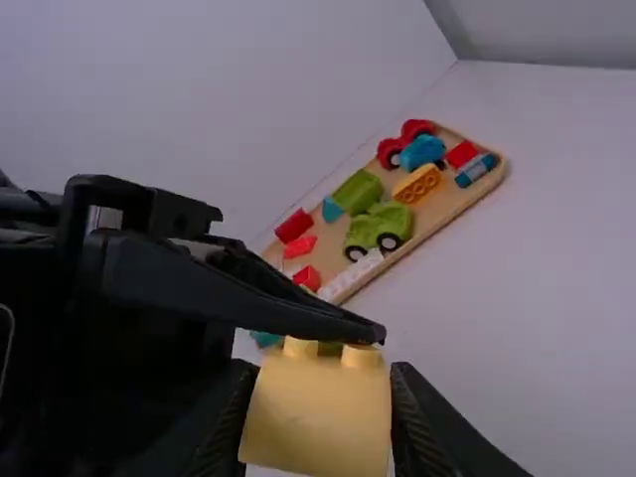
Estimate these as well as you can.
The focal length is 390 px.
Pulled directly away from the camera, would the green vehicle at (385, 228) lead the way ahead of the pale yellow block at (319, 414)?
Yes.
If the green vehicle slid straight away from the gripper, which way would it move across this image, right or left?
Right.
Dragging both straight at the camera, does the pale yellow block at (319, 414) reach it before the green vehicle?
Yes.
For the green vehicle to stay on its side of the gripper but get farther away, must it move left or right in the camera's view?
Right.
